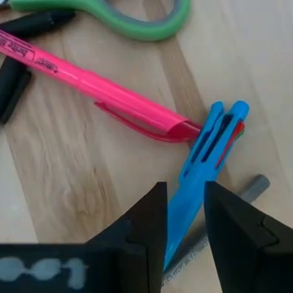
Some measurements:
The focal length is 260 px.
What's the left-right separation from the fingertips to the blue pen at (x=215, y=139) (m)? Right by 0.015 m
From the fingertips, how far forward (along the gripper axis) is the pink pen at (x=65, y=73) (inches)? 1.3 in
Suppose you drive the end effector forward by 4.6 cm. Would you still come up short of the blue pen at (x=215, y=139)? No
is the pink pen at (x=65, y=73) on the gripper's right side No
